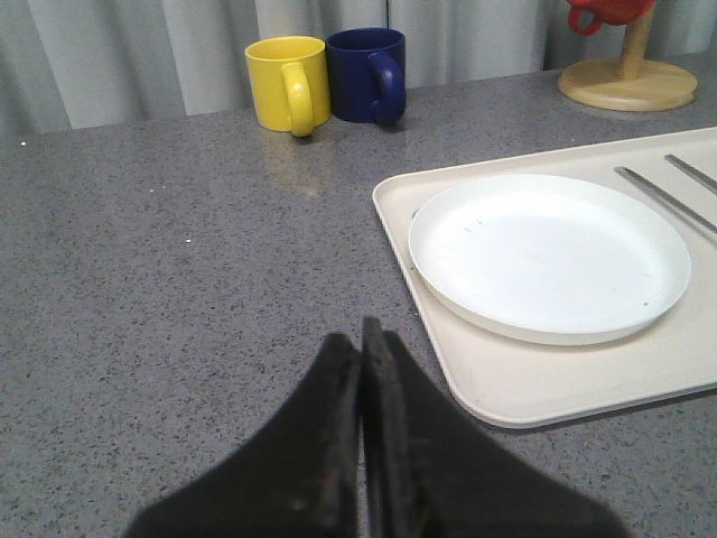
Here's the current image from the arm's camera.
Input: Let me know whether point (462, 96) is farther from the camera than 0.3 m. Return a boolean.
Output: true
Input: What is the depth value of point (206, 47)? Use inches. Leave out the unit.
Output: 25.1
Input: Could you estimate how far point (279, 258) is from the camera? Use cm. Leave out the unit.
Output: 42.0
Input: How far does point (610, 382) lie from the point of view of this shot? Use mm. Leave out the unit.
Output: 305
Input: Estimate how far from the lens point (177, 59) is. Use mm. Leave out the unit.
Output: 641
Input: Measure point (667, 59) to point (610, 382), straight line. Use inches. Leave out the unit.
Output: 22.8
